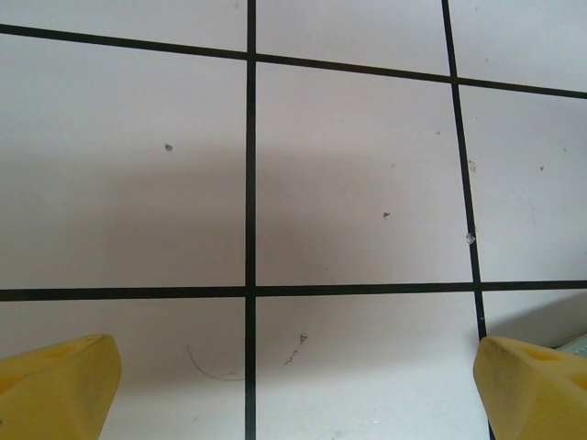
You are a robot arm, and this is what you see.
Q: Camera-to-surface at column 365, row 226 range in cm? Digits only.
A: 15.3
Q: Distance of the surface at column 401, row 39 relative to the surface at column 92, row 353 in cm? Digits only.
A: 18.0
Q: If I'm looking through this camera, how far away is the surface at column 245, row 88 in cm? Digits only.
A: 15.4
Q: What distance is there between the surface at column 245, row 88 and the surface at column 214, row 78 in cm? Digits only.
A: 1.3
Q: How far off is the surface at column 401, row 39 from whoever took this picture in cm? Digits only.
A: 17.5
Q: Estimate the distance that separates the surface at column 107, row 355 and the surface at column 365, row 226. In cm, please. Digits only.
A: 10.4
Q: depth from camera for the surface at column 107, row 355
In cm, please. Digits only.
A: 9.0
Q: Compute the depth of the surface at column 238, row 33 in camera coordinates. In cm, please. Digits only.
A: 15.8
